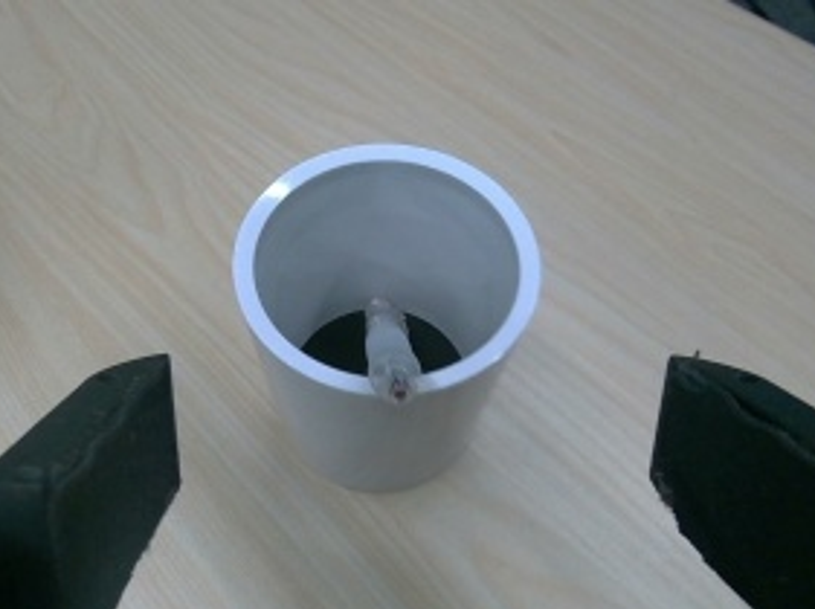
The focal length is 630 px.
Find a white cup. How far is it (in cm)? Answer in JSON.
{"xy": [387, 224], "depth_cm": 22.2}
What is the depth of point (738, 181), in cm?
31.7
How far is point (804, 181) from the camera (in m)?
0.32
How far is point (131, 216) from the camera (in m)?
0.30
